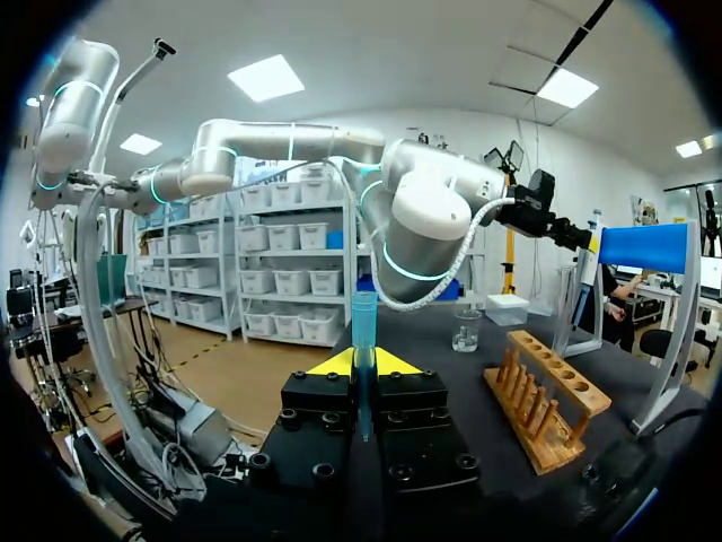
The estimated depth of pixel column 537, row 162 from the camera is 7.0 feet.
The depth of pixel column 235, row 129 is 1.5 feet.
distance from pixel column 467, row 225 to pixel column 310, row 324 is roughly 6.5 feet
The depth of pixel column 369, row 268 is 8.4 feet.
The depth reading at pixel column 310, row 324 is 6.7 feet.
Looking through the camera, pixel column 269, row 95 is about 6.2 feet away.
